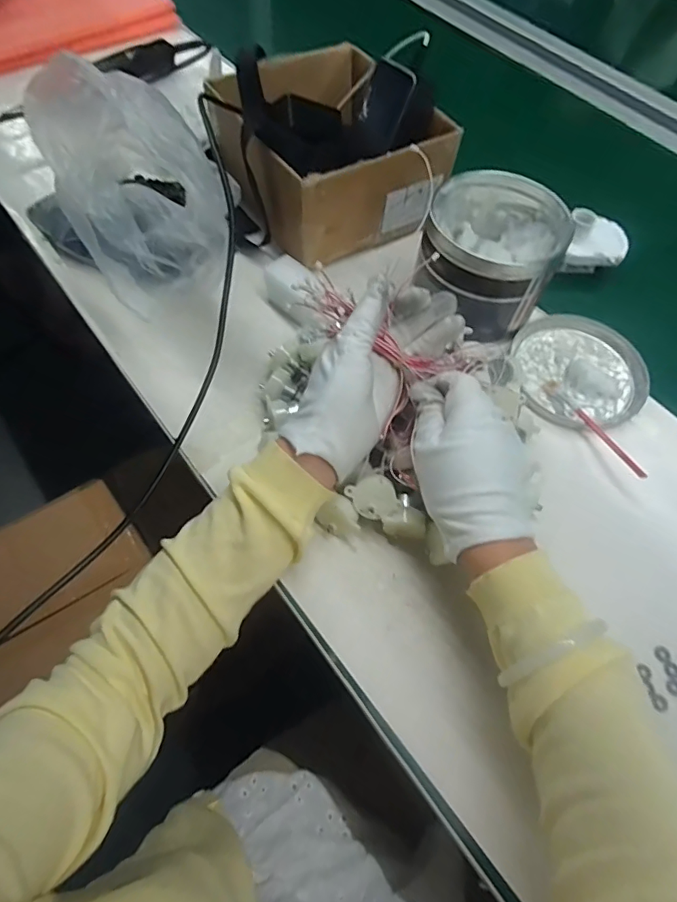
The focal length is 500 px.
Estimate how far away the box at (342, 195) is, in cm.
54.6
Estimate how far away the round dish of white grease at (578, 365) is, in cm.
49.4
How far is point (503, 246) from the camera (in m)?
0.44
